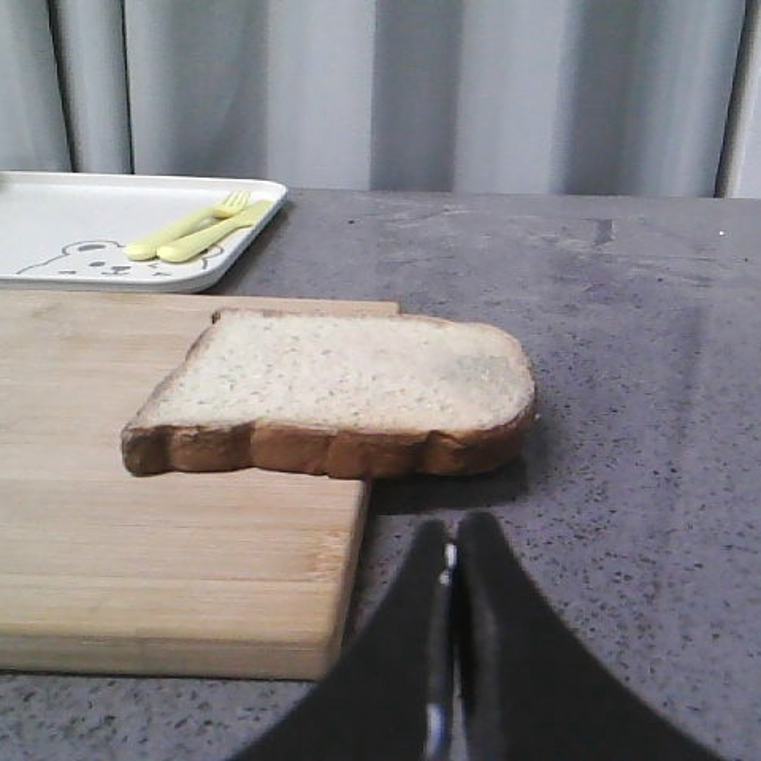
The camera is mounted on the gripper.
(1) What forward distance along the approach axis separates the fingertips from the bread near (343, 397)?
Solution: Approximately 16.0 cm.
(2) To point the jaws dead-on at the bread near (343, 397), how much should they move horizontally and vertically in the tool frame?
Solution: It's 4.2 cm left and 3.9 cm down.
